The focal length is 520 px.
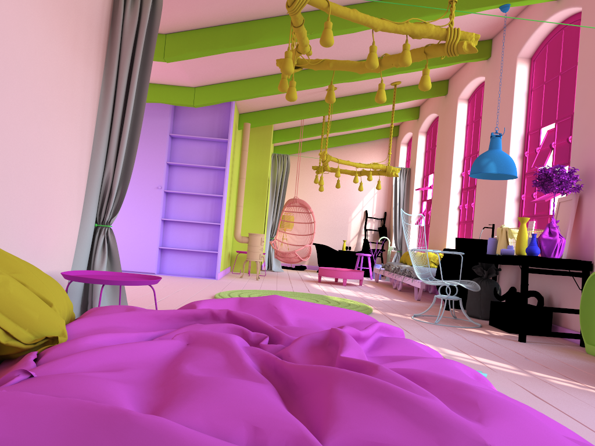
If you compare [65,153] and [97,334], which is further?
[65,153]

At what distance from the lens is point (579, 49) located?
5511 mm

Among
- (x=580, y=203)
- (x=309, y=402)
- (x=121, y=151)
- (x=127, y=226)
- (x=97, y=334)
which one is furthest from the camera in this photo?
(x=127, y=226)

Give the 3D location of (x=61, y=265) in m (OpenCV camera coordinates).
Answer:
(-1.62, 0.25, 3.53)

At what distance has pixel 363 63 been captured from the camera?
4.64 m

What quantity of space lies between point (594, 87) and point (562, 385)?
10.9ft

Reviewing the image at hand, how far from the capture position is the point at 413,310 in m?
6.65

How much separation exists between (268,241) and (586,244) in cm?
772

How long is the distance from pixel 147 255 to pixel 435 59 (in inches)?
217

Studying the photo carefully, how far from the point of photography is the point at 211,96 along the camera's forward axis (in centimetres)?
777

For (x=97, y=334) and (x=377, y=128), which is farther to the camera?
(x=377, y=128)

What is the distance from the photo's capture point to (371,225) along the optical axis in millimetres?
14115

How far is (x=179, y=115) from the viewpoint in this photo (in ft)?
28.8

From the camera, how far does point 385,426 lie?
1151 mm

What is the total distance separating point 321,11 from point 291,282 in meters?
4.91

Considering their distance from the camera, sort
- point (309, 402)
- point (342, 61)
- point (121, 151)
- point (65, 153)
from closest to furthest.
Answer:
point (309, 402), point (65, 153), point (121, 151), point (342, 61)

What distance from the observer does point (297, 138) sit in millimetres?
11880

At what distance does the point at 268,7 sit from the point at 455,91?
16.7ft

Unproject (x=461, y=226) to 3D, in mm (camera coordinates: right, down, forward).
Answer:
(2928, -39, 9193)

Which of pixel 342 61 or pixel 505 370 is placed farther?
pixel 342 61

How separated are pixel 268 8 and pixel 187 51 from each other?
3.32ft

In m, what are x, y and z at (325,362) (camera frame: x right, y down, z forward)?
(0.09, 0.41, 1.60)

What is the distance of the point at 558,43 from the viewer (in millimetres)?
6387
